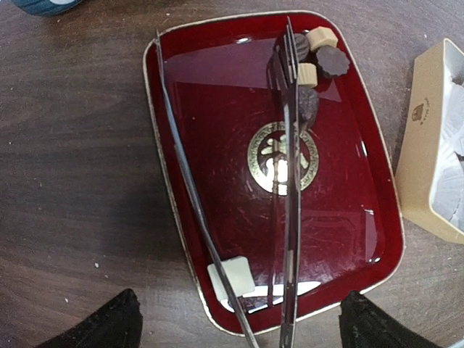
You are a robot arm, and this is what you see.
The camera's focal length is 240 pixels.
What three-part shift, in the hand's frame, reaches the box at (416,168) (m)?
0.146 m to the right / 0.027 m up / 0.094 m forward
What three-part shift, in the hand's frame, reaches the tray at (228,112) (m)?
0.010 m to the left / 0.060 m up / 0.121 m forward
